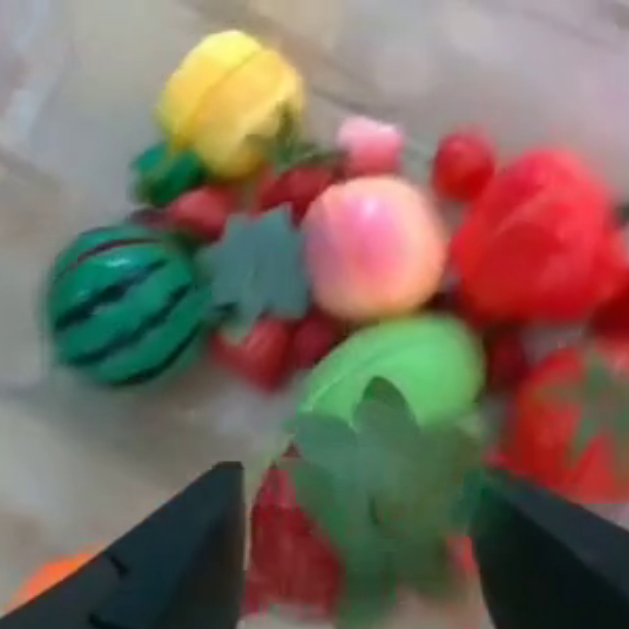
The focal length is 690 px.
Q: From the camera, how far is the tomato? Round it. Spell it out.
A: twenty-one centimetres
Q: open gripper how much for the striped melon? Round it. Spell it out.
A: six centimetres
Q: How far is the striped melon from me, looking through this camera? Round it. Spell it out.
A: twenty-three centimetres
